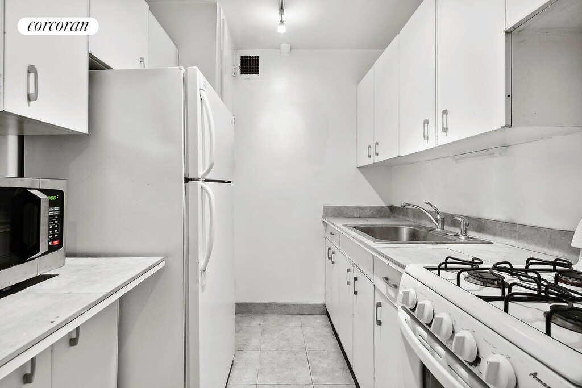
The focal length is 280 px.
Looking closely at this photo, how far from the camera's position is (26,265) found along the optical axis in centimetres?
84

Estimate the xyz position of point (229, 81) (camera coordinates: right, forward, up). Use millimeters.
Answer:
(-538, 2459, 981)

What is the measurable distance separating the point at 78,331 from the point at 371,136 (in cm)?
221

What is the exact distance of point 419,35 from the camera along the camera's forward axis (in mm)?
1524

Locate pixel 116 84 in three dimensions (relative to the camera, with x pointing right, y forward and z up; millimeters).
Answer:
(-769, 1245, 484)

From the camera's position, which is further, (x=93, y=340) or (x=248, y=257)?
(x=248, y=257)

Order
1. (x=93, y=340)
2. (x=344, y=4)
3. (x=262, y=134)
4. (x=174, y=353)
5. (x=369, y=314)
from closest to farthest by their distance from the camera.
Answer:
1. (x=93, y=340)
2. (x=174, y=353)
3. (x=369, y=314)
4. (x=344, y=4)
5. (x=262, y=134)

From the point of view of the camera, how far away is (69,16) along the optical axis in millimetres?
1052

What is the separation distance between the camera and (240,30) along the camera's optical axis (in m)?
2.46

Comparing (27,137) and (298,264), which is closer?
(27,137)

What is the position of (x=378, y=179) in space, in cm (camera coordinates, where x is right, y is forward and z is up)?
(89, 285, 15)

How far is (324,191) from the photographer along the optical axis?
2846 millimetres

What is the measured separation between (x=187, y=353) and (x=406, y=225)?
5.57 ft

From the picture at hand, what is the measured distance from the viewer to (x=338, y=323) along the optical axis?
2211 millimetres

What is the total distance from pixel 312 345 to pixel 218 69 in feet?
7.30

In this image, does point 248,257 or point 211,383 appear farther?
point 248,257

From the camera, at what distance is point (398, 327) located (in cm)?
111

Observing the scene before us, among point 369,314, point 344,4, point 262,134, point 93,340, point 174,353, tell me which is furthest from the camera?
point 262,134

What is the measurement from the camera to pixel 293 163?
2838 millimetres

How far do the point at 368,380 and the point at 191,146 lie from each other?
1.46 metres

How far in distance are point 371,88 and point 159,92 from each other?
1738mm

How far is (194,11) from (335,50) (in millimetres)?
1418

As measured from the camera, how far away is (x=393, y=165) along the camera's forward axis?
2695 millimetres
